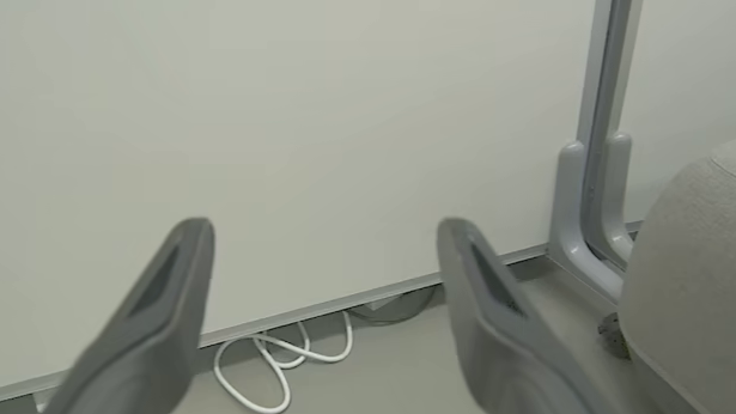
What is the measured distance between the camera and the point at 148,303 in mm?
83

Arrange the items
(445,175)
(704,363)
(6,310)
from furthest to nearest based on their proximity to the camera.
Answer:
(445,175), (6,310), (704,363)

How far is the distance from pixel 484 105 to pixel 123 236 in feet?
1.522

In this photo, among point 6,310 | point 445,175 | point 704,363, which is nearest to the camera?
point 704,363

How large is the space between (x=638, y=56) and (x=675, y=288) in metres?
0.372

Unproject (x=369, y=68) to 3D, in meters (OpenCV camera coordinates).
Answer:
(0.002, -0.158, 0.666)

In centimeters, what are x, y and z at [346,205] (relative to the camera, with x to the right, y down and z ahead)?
(-2.6, -0.2, 74.0)

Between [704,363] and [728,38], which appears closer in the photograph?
[704,363]

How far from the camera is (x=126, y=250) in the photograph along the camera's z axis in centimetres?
65.7

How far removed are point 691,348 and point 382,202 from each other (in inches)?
14.70

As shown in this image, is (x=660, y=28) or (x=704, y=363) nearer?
(x=704, y=363)

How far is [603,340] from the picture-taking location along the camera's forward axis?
2.672ft

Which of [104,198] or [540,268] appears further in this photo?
[540,268]

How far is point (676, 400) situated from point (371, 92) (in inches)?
18.12

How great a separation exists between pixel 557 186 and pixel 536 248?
0.105 m

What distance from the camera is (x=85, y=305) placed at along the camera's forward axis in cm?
67.0

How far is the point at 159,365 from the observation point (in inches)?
3.07

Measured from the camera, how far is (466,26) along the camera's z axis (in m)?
0.687

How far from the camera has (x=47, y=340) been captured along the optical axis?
2.204ft

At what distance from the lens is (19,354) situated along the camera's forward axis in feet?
2.190

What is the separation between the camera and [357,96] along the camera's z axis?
26.62 inches

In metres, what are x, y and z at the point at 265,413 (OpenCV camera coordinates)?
(-0.128, 0.260, 0.732)

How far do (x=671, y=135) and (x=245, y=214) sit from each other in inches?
25.65
